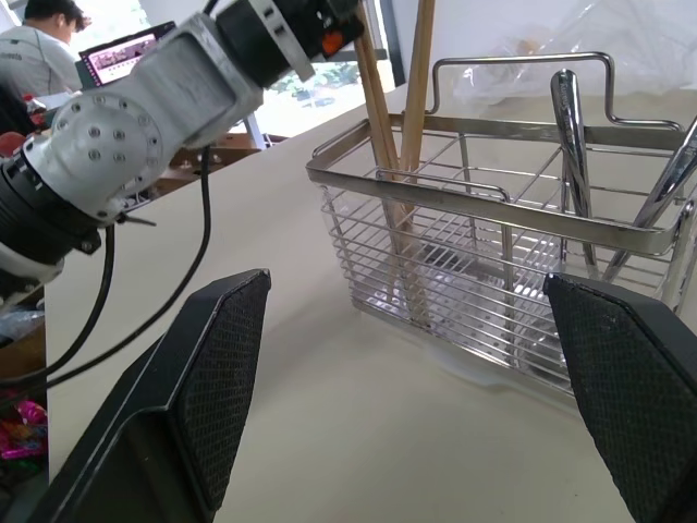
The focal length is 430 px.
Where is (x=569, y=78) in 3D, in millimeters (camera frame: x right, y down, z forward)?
(115, -92, 216)

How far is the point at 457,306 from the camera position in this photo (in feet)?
0.989

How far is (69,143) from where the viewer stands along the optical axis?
215 mm

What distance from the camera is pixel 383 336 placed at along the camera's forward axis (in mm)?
332

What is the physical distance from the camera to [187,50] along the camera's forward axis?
22.4cm

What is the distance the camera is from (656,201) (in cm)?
17.7

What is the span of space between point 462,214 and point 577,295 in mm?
124

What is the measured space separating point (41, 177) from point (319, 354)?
0.213 meters

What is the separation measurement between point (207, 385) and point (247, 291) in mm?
23

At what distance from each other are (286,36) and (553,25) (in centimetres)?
46.5

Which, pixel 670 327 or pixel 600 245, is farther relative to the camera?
pixel 600 245

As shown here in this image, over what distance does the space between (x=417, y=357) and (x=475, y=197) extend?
0.148 metres

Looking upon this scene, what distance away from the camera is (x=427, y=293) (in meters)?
0.306

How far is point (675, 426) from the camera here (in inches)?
2.36

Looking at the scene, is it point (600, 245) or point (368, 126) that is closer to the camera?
point (600, 245)

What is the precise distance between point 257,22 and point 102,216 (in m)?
0.137

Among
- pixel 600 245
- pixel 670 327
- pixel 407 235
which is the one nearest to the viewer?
pixel 670 327

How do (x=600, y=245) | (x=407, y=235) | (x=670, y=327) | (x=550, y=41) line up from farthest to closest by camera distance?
1. (x=550, y=41)
2. (x=407, y=235)
3. (x=600, y=245)
4. (x=670, y=327)

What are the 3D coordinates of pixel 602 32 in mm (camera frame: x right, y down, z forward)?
(325, -286, 532)

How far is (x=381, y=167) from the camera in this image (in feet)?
1.000

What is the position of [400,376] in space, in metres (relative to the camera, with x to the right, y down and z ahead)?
(0.040, 0.080, 0.298)

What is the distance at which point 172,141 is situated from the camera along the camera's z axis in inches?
9.23

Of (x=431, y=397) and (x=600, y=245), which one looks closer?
(x=600, y=245)
